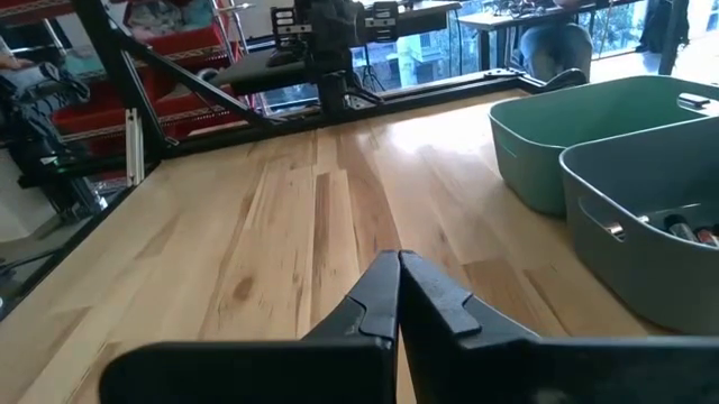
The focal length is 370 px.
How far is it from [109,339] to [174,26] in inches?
90.16

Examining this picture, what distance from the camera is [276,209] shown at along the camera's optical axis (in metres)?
0.46

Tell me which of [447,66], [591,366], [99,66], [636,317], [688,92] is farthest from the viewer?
[447,66]

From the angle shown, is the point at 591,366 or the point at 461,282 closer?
the point at 591,366

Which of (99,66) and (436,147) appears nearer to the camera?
(436,147)

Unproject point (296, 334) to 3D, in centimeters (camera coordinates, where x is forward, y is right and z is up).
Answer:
(28.0, -5.4, -10.2)

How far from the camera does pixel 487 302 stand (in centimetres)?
27.6

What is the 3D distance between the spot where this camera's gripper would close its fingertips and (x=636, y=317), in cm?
22.4

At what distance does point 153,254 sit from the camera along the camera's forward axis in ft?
1.37

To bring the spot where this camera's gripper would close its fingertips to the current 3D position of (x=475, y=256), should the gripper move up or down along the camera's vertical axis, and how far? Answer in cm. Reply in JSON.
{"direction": "down", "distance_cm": 3.0}

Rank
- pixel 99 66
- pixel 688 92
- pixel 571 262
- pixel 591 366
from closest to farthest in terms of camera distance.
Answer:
pixel 591 366
pixel 571 262
pixel 688 92
pixel 99 66

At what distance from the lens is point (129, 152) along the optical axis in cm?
64.0

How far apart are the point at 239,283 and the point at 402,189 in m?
0.21

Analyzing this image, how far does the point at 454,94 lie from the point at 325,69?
0.26 meters

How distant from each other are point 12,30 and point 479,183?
2965 mm

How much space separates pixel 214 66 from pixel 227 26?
0.26 m

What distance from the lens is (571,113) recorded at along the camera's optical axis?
0.41 m

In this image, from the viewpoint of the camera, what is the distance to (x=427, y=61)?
10.324 ft

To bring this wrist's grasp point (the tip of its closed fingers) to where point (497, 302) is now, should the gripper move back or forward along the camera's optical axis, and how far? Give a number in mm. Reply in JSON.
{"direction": "forward", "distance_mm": 165}

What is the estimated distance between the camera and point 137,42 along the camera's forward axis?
0.62m

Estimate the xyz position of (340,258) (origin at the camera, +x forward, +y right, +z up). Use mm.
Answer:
(352, -24, -55)

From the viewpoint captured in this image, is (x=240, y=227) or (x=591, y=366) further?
(x=240, y=227)

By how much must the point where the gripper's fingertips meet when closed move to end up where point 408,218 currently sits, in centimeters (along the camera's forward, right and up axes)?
(28.3, 3.5, 0.1)

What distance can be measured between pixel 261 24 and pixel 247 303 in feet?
9.13

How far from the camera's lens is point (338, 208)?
437 mm

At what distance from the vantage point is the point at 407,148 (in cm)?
55.4

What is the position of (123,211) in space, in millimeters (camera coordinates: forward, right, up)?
(537, -361, -14)
